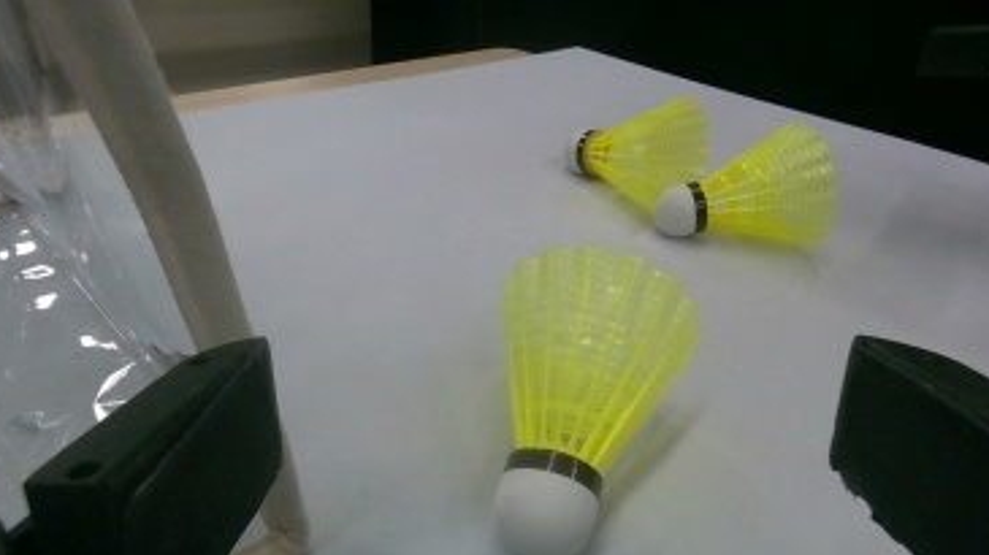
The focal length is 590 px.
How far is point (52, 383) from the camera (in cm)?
18.9
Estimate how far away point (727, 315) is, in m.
0.261
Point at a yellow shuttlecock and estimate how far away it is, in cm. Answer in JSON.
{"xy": [600, 312], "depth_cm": 17.1}
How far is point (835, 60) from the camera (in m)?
0.767
